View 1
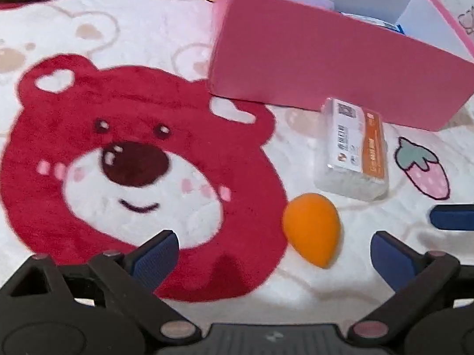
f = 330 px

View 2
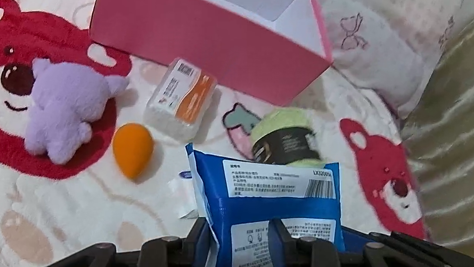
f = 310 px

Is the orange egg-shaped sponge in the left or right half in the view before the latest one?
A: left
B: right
B
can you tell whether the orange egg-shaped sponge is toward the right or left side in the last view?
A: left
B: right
A
